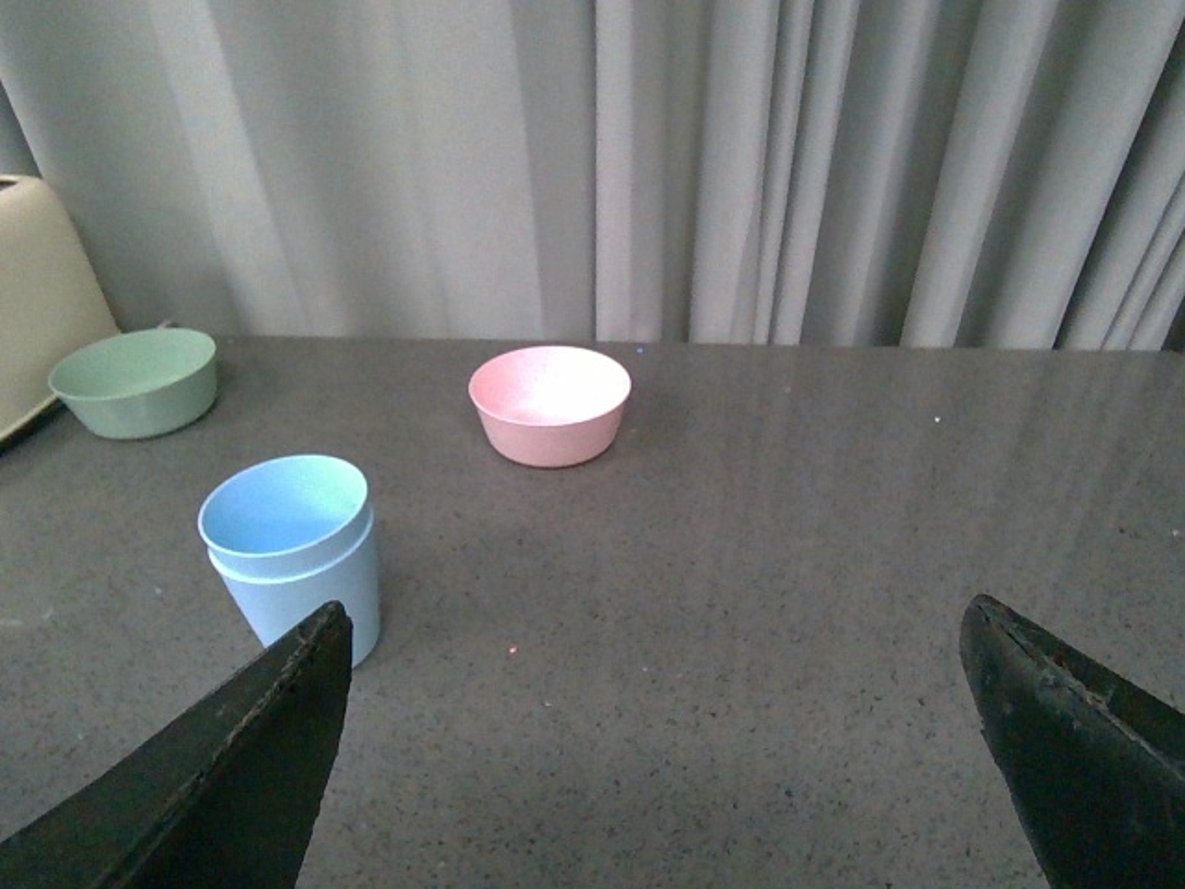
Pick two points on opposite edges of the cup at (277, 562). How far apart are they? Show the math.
Real size: about 7.3 cm
Endpoints: (213, 565), (376, 559)
Size in pixels = sqrt((376 - 213)^2 + (565 - 559)^2) = 163 px
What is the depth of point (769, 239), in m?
0.644
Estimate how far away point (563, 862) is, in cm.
30.2
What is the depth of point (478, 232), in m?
0.668
